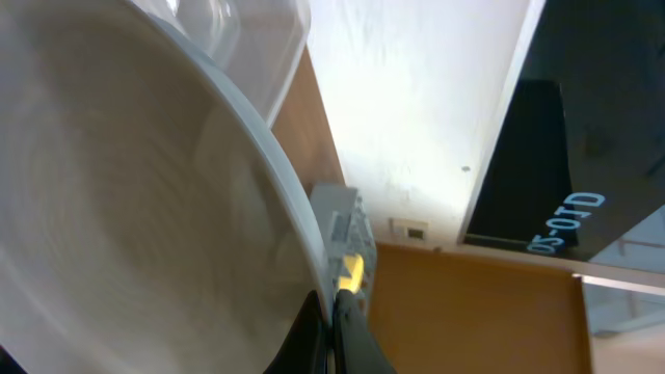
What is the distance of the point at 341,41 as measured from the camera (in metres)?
0.628

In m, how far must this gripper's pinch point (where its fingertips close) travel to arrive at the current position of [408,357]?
1.197

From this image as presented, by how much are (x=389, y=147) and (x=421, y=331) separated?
0.696 m

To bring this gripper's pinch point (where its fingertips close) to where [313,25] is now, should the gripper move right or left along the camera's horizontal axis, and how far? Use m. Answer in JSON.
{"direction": "left", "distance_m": 0.036}

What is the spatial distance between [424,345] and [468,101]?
0.854m

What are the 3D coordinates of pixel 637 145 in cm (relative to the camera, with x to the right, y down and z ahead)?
(58.1, -8.1, 63.7)

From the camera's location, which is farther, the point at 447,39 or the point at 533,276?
the point at 533,276

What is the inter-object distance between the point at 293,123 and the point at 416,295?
884 millimetres

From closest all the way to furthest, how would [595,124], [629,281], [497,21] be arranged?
[497,21] < [595,124] < [629,281]

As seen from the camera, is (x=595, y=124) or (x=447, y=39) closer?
(x=447, y=39)

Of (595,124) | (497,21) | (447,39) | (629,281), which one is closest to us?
(497,21)

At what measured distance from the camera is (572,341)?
1.093 m

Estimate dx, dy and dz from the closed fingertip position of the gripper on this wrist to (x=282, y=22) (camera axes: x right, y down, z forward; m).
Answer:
(-0.052, -0.206, 0.254)

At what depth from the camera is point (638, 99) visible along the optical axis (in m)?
0.560

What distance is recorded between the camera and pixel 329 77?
0.716 m

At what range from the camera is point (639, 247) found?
0.912 metres

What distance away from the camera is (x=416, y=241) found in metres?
1.285

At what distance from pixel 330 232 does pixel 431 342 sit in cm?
71.0

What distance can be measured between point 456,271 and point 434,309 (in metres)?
0.159

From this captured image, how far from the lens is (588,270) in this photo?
3.542 ft

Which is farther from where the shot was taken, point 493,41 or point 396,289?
point 396,289

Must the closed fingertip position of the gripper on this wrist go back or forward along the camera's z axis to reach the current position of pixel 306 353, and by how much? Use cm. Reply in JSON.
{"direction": "back", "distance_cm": 3.5}

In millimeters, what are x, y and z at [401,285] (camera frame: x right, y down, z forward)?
(253, 359, 1249)

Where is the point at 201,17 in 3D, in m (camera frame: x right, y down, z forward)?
(-0.134, -0.173, 0.339)

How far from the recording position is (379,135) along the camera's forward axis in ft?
2.738

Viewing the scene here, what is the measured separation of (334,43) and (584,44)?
0.407 meters

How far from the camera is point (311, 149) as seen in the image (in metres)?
0.703
